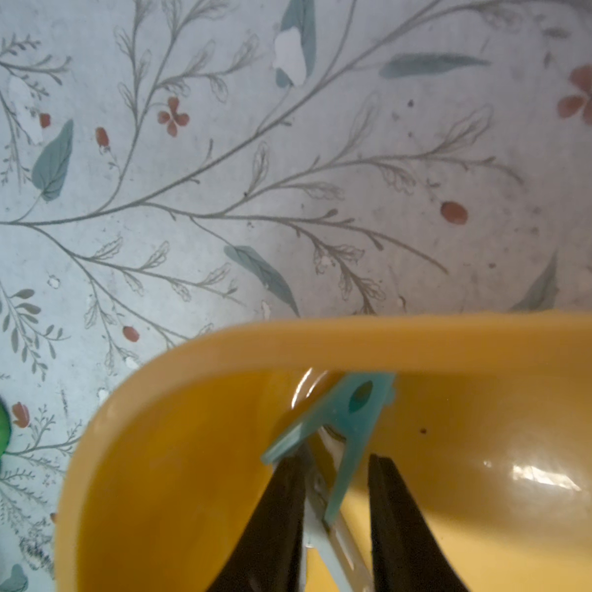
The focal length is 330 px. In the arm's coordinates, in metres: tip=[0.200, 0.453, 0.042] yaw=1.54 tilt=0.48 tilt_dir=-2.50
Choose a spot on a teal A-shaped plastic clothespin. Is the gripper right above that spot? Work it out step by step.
Teal A-shaped plastic clothespin: pixel (358, 405)
Going straight down, the gripper lands at: (343, 466)
Gap right in the picture ≈ 0.004 m
Gap up in the picture ≈ 0.018 m
Picture right, in the arm's axes = (cos(yaw), sin(yaw)) = (cos(1.54), sin(1.54)) = (0.031, 1.000)
Picture up, in the arm's axes = (-sin(yaw), cos(yaw)) = (-1.000, 0.031)
Move = gap right * picture right + gap up * picture up = 0.004 * (0.031, 1.000) + 0.018 * (-1.000, 0.031) = (-0.018, 0.005) m
New position = tip + move = (0.200, 0.453) + (-0.018, 0.005) = (0.182, 0.458) m
Length of the move = sqrt((-0.018)^2 + 0.005^2) = 0.019 m
Lined up (within 0.02 m)? 0.019 < 0.02, so yes
